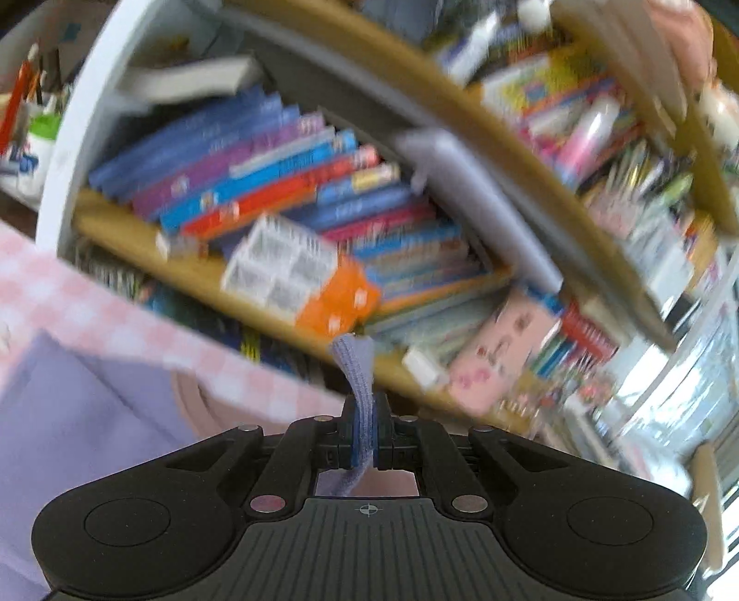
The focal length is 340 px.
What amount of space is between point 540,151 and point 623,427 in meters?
0.543

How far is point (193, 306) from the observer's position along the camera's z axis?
354 millimetres

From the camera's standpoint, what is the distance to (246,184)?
331mm

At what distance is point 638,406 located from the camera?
0.518 metres

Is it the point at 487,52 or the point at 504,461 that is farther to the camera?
the point at 487,52

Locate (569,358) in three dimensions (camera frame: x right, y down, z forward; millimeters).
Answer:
(344, 69, 523)

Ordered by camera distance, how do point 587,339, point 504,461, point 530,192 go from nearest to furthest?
point 504,461 → point 530,192 → point 587,339

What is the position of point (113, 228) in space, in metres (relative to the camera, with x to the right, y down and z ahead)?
(-0.269, -0.095, 0.281)

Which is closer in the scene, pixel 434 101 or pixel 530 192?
pixel 434 101

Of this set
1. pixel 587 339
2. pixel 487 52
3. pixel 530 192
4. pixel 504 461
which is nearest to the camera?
pixel 504 461

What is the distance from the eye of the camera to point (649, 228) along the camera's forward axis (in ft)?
1.058

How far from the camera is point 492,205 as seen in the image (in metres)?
0.275

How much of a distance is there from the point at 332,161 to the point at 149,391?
0.922 feet

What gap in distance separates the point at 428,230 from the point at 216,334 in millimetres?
266

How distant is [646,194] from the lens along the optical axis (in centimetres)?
31.6

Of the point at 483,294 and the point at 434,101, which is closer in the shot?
the point at 434,101

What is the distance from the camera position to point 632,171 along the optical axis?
33.7 centimetres

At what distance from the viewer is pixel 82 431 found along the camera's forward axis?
148 millimetres

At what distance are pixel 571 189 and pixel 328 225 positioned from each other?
27.3cm

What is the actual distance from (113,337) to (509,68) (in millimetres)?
493

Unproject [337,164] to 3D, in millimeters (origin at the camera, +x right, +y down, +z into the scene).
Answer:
(-34, -163, 341)

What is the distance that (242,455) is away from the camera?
0.249 feet

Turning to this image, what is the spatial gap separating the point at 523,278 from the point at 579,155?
0.583ft
